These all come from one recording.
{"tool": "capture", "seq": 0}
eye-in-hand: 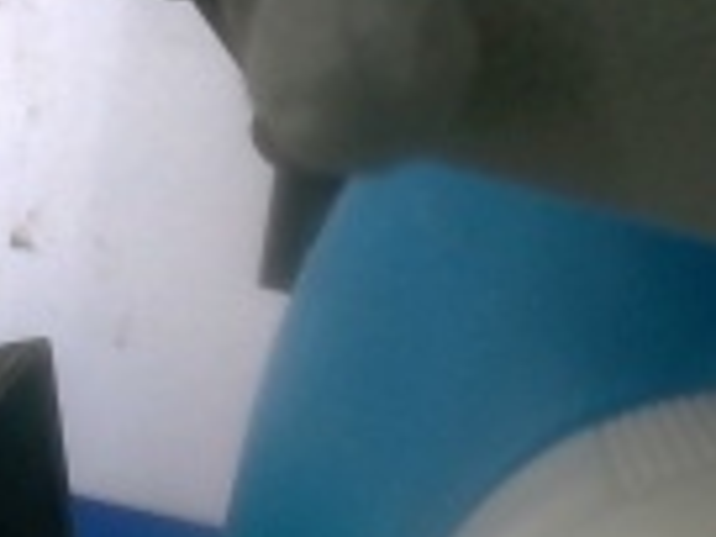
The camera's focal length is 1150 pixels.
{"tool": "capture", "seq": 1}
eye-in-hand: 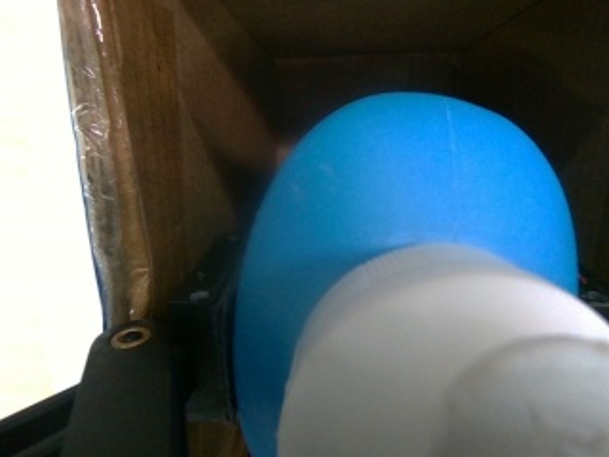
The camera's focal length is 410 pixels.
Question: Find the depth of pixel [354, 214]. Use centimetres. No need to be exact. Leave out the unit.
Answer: 7

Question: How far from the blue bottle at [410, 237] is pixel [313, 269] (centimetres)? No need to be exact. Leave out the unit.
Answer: 2

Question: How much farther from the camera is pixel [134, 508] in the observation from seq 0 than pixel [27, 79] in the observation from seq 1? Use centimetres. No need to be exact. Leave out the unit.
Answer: 14

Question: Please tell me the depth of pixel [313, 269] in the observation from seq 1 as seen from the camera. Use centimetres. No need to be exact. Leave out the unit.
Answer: 7

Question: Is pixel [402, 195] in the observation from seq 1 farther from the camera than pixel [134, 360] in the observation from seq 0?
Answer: Nope

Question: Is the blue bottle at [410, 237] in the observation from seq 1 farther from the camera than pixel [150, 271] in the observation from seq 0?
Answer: Nope

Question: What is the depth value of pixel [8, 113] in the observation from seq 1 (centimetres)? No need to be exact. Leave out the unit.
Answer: 25

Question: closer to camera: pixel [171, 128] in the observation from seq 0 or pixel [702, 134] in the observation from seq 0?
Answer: pixel [702, 134] in the observation from seq 0

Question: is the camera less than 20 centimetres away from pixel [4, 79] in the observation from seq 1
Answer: Nope

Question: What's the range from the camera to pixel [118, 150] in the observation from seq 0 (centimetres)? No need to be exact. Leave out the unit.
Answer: 36

